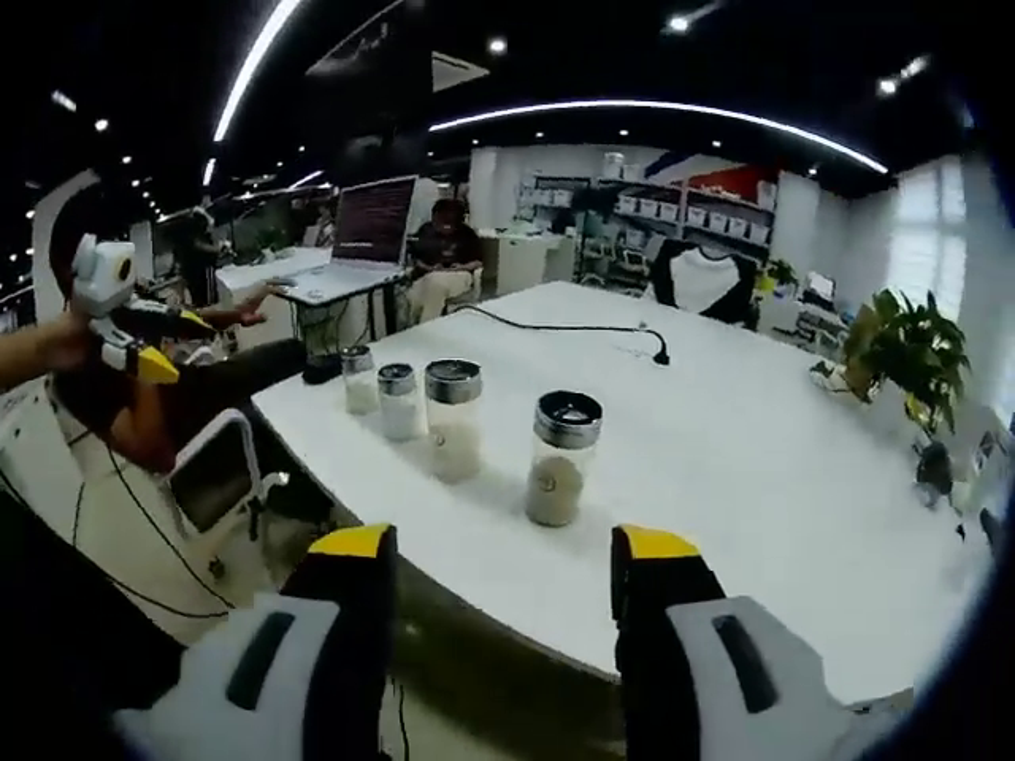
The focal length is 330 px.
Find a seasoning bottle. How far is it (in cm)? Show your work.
Position in the image: (568, 416)
Edges: (534, 455), (589, 462)
Size in pixels = sqrt((589 - 534)**2 + (462 - 455)**2) = 55 px
Actual size ~ 4.5 cm
Distance = focal length * actual size / size in pixels = 330 * 4.5 / 55 = 27.0 cm
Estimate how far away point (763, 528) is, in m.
0.259
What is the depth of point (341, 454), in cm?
37.0
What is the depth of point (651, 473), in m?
0.359
